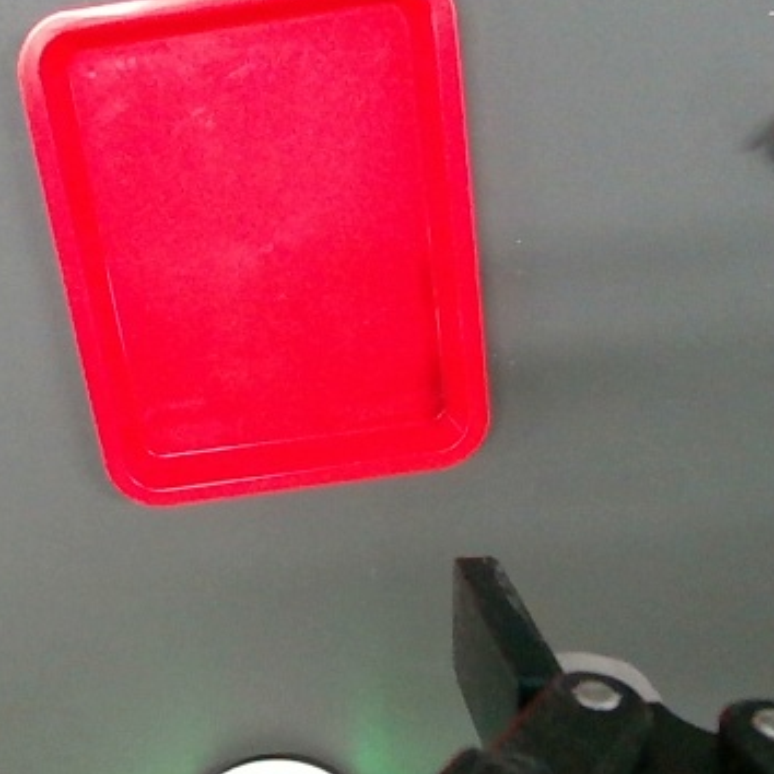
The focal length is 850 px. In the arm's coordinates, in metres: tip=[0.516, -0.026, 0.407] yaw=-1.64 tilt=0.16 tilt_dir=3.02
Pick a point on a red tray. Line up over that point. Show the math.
Red tray: pixel (256, 232)
Where the gripper would land: (250, 235)
Gap right in the picture ~ 0.004 m
Gap up in the picture ~ 0.001 m
Picture right, in the arm's axes = (cos(yaw), sin(yaw)) = (cos(-1.64), sin(-1.64)) = (-0.069, -0.998)
Picture up, in the arm's axes = (-sin(yaw), cos(yaw)) = (0.998, -0.069)
Move = gap right * picture right + gap up * picture up = 0.004 * (-0.069, -0.998) + 0.001 * (0.998, -0.069) = (0.001, -0.004) m
New position = tip + move = (0.516, -0.026) + (0.001, -0.004) = (0.517, -0.030) m
Distance to move = sqrt(0.001**2 + (-0.004)**2) = 0.004 m
Lined up to begin with (within 0.02 m)? 0.004 < 0.02, so yes
